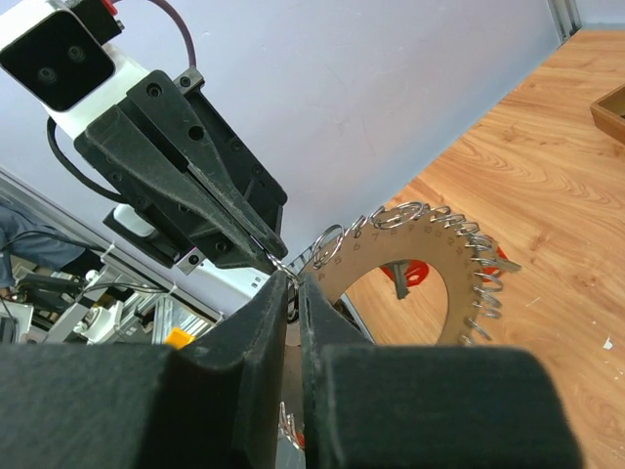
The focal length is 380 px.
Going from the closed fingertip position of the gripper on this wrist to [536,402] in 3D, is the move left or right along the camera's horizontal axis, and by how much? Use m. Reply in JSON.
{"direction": "right", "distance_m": 0.025}

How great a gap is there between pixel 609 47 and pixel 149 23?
2.666ft

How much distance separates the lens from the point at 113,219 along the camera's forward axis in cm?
53.1

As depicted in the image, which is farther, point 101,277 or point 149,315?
point 149,315

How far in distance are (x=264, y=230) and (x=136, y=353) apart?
0.127 meters

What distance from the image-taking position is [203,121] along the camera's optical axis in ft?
0.701

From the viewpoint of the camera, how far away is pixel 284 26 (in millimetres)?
682

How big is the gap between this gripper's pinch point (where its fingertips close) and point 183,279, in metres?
0.762

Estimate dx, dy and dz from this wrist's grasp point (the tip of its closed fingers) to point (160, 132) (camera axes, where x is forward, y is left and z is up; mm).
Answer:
(42, 69, 70)

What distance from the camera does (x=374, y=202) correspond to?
2.946 ft

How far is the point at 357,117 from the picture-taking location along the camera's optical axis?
79.5cm

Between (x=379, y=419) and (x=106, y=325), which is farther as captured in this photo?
(x=106, y=325)

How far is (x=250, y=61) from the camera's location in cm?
69.1

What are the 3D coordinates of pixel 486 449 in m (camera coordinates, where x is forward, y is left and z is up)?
(0.028, -0.013, -0.016)

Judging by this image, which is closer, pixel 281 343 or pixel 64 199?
pixel 281 343

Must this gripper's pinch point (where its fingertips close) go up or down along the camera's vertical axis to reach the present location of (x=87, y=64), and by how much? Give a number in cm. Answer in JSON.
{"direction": "up", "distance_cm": 10.7}

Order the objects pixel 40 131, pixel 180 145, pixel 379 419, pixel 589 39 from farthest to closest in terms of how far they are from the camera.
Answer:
pixel 589 39
pixel 40 131
pixel 180 145
pixel 379 419

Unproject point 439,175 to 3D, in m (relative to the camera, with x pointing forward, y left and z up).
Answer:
(0.775, -0.267, 0.116)

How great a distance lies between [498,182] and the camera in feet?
2.179

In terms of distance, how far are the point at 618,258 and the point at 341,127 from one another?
522 mm

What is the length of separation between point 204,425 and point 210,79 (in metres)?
0.729

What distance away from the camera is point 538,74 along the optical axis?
769mm

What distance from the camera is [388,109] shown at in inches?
31.67

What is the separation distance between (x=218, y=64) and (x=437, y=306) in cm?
55.8

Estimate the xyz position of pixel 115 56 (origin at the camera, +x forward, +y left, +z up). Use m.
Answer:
(0.208, 0.107, 0.097)

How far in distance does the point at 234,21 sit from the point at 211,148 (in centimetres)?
57.7

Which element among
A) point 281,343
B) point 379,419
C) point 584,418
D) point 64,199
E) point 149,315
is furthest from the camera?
point 149,315
